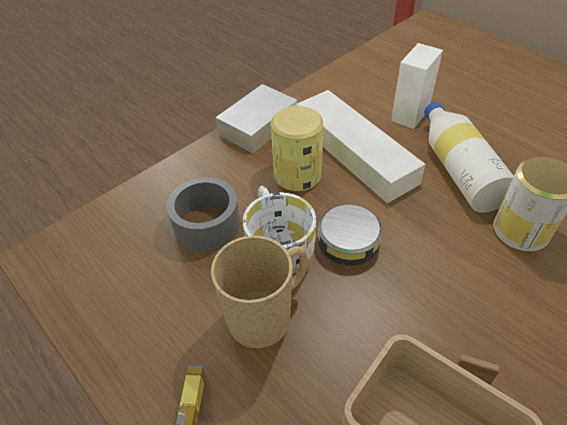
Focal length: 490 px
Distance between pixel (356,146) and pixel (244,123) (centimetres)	18.9
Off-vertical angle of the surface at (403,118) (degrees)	0
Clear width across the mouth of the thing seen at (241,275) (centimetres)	8.0
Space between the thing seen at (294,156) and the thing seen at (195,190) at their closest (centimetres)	7.9
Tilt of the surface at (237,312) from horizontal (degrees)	88
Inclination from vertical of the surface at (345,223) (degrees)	90
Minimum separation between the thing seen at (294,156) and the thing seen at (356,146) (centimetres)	3.6
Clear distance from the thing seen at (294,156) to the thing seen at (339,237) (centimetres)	7.0
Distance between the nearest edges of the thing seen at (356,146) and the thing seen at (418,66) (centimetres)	7.0
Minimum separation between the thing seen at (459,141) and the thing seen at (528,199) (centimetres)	0.8
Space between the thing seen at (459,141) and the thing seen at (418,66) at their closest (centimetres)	0.8
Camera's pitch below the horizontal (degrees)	48
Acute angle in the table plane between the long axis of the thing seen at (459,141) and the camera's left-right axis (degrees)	77
